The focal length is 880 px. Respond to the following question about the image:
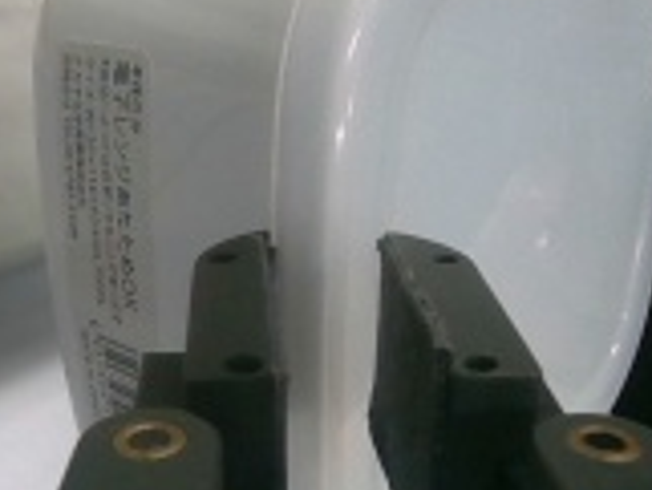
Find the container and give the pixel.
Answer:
(463,111)

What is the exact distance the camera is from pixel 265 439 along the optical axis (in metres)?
0.080

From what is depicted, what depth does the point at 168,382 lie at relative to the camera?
0.288 ft

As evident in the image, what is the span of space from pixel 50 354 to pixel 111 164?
23.3 centimetres

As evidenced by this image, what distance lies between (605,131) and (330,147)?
88 mm

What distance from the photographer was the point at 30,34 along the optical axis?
45.8cm

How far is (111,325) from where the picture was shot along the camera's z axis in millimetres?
158

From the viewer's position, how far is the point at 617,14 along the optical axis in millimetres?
169

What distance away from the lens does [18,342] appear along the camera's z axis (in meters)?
0.349

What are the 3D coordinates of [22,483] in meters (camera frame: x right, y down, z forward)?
(-0.112, 0.088, 0.311)

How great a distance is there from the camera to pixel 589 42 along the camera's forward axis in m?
0.165

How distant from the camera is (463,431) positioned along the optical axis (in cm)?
8.0

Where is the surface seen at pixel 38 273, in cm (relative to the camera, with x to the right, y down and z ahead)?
(-12.7, 1.3, 38.0)
